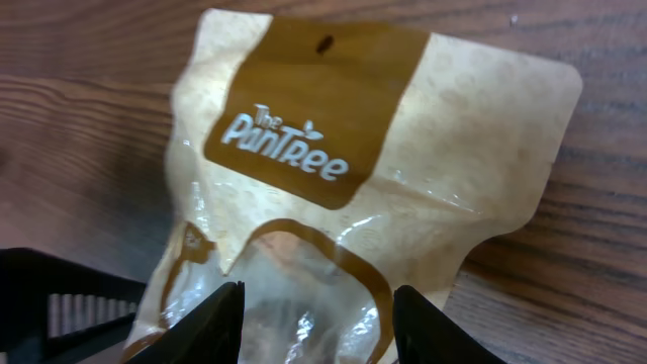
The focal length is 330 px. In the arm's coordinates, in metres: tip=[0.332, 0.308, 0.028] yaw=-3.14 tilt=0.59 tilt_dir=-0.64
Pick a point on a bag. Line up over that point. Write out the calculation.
Bag: at (369, 131)
Spot straight below the gripper: (347, 278)
Error right in the image ≈ 0.005 m
Error up in the image ≈ 0.049 m
Image right, in the arm's axes = (cos(yaw), sin(yaw)) = (cos(-3.14), sin(-3.14)) = (-1.000, -0.002)
Image up, in the arm's axes = (-sin(yaw), cos(yaw)) = (0.002, -1.000)
Move = error right × image right + error up × image up = 0.005 × (-1.000, -0.002) + 0.049 × (0.002, -1.000) = (-0.005, -0.049) m
New position = tip + move = (0.332, 0.308) + (-0.005, -0.049) = (0.327, 0.259) m
Distance to move = √((-0.005)² + (-0.049)²) = 0.049 m
Lined up already (within 0.02 m)? 0.049 ≥ 0.02, so no
